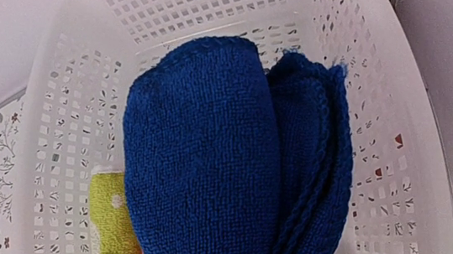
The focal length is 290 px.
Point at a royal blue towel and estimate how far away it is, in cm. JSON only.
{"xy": [239, 153], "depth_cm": 7.9}
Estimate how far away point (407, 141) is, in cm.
11.9
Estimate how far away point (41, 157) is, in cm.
18.3
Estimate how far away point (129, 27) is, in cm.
25.0
